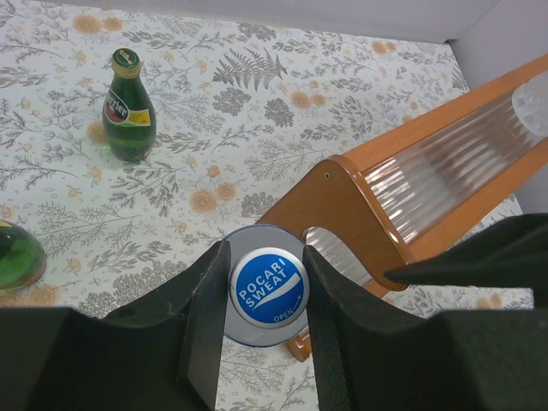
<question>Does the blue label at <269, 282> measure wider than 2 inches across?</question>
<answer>No.</answer>
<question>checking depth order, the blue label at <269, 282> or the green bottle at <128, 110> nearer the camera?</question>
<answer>The blue label.</answer>
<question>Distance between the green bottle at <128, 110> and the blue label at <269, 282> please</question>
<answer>Approx. 13.4 inches.</answer>
